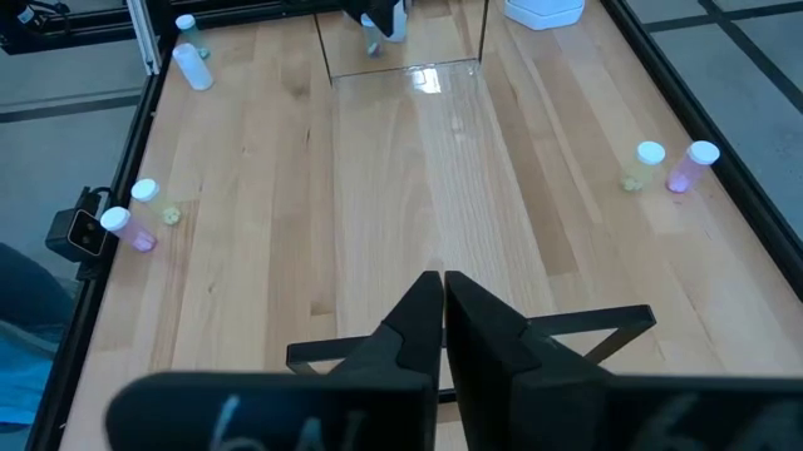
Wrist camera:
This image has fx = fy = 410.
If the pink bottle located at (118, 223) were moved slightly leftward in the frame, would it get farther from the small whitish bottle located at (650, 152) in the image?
Yes.
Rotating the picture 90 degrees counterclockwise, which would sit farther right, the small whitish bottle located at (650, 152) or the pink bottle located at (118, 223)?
The pink bottle.
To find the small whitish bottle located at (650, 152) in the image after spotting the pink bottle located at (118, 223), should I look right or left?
Right.
